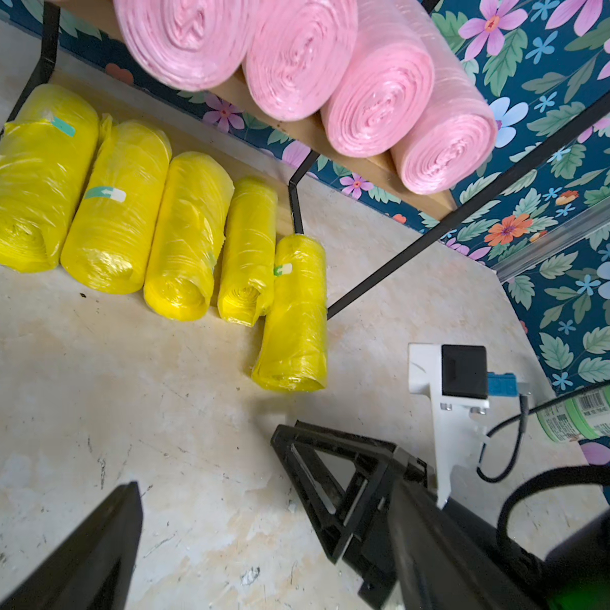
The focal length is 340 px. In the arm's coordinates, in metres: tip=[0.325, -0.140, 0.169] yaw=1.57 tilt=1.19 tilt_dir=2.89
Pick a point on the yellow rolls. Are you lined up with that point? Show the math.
Yellow rolls: at (118, 206)
Spot straight below the gripper: (134, 543)
Gap right in the picture ≈ -0.069 m
Gap up in the picture ≈ 0.178 m
Picture right, in the arm's axes = (cos(yaw), sin(yaw)) = (cos(1.57), sin(1.57)) = (0.001, 1.000)
Picture up, in the arm's axes = (-sin(yaw), cos(yaw)) = (-1.000, 0.001)
Move = gap right * picture right + gap up * picture up = -0.069 * (0.001, 1.000) + 0.178 * (-1.000, 0.001) = (-0.178, -0.069) m
Goal = tip + move = (0.325, -0.140) + (-0.178, -0.069) = (0.147, -0.209) m
Distance to move = sqrt((-0.178)^2 + (-0.069)^2) = 0.191 m
Lined up (within 0.02 m)? 0.191 >= 0.02, so no
